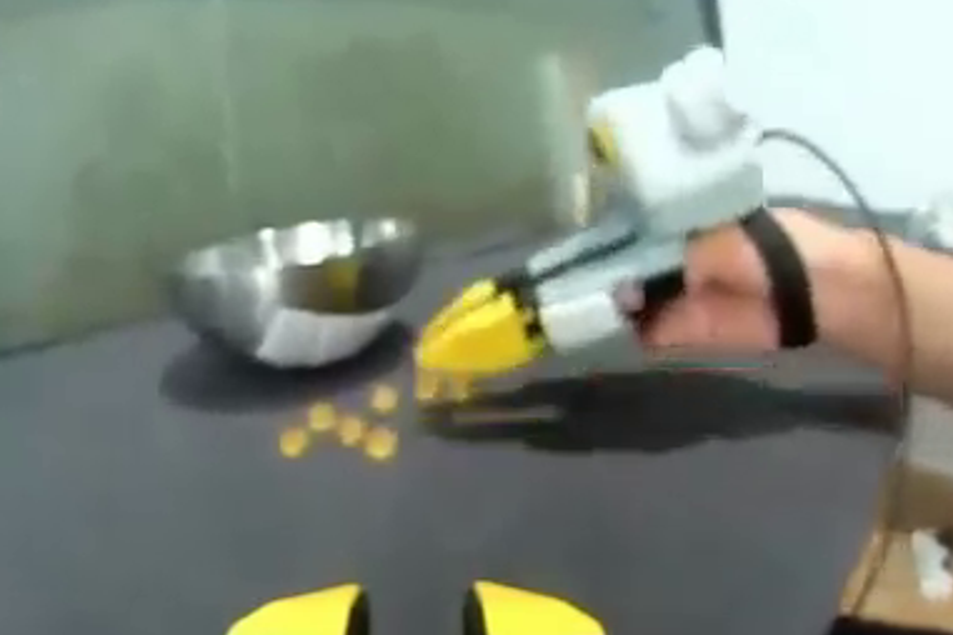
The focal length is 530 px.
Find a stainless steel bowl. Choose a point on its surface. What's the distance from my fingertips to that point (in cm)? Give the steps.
Where the fingertips would meet: pixel (408, 539), depth ≈ 12.4 cm
Stainless steel bowl: pixel (298, 296), depth ≈ 30.5 cm
Forward = object depth - fingertip depth = 30.5 - 12.4 = 18.1 cm
Right of the fingertips ≈ -6.8 cm
Down from the fingertips ≈ -7.3 cm
Total distance = √(forward² + right² + down²) = √(18.1² + (-6.8)² + (-7.3)²) = 20.7 cm
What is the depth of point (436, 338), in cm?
25.4
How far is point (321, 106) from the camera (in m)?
0.719
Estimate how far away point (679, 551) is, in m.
0.168
